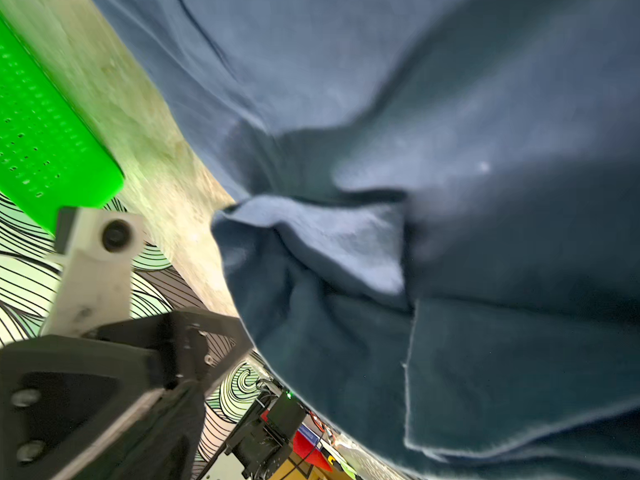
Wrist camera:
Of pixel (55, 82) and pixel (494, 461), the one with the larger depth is pixel (55, 82).
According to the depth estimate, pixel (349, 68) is 7.3 cm from the camera.
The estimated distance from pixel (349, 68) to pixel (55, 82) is 38.1 cm.
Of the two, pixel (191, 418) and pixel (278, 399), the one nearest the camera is pixel (191, 418).
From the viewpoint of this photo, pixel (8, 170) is 28.8 cm away.
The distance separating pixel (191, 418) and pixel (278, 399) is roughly 53.4 cm.
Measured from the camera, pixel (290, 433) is 52.7 cm away.
